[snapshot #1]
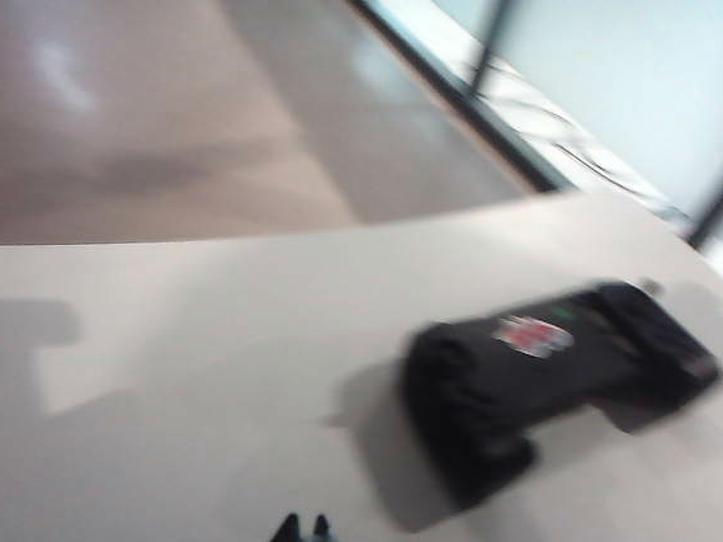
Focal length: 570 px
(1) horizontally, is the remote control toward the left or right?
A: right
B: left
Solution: A
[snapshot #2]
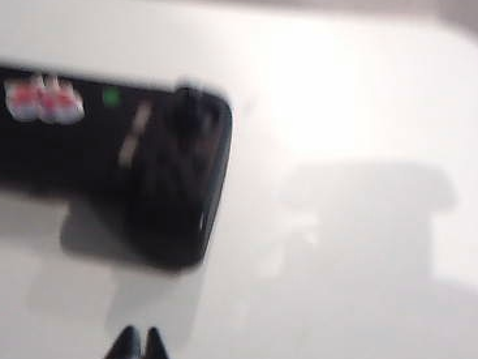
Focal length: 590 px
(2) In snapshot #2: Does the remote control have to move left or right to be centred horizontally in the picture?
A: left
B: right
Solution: B
